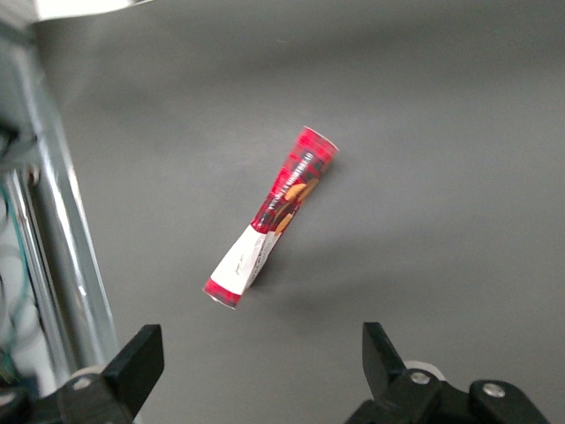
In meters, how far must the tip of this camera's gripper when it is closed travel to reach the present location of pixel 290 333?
0.34

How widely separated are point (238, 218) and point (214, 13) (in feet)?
0.91

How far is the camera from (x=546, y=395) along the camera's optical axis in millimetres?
475

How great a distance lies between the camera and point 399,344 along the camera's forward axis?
47.8 centimetres

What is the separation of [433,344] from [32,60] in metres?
0.68

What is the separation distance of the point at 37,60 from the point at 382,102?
474 mm

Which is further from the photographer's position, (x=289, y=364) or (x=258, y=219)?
(x=289, y=364)

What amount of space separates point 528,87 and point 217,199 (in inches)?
17.23

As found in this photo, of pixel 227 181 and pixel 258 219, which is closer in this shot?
pixel 258 219

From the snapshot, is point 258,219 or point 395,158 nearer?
point 258,219

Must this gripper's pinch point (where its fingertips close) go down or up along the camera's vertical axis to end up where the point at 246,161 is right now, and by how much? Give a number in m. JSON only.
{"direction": "up", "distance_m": 0.128}

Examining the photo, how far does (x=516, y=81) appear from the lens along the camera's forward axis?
1.464 feet

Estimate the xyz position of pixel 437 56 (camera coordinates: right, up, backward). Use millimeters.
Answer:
(200, 210, -448)

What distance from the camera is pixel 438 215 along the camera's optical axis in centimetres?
46.3

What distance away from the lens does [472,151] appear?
455 millimetres

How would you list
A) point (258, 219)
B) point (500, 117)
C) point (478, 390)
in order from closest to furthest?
point (478, 390)
point (258, 219)
point (500, 117)

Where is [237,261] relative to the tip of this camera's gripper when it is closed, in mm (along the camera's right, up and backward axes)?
(-40, 5, -206)

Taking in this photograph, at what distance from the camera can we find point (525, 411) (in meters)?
0.09

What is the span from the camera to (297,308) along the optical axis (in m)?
0.48

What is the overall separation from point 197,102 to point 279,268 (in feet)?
0.83

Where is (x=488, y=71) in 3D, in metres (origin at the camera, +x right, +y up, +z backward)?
(0.267, 0.190, -0.447)

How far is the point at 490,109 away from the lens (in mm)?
450

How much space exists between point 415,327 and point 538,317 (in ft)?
0.55

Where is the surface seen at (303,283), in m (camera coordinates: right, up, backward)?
(0.025, -0.094, -0.477)

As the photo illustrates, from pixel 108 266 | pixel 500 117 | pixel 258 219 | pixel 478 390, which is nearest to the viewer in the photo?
pixel 478 390

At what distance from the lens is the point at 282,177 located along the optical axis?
36.2cm

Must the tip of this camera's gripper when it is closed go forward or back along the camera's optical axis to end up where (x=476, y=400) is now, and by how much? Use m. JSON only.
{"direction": "back", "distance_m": 0.071}
